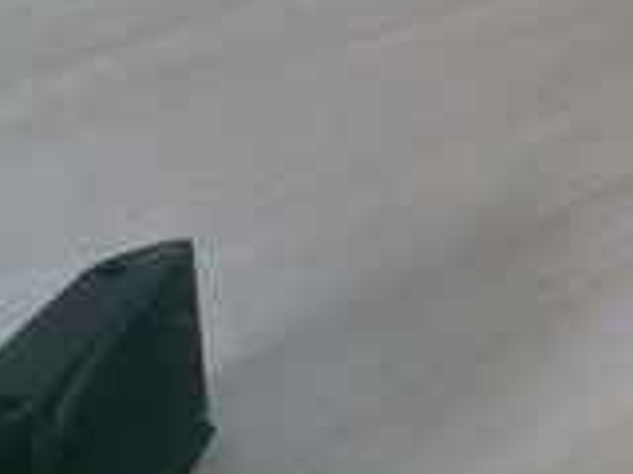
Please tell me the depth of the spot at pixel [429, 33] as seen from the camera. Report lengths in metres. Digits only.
0.160
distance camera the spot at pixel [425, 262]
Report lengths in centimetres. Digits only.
14.1
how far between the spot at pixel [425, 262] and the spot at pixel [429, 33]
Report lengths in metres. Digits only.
0.046
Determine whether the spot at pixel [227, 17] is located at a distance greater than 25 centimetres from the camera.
nope
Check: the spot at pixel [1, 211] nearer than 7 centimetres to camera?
nope
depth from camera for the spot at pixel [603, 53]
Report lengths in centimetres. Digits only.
16.7
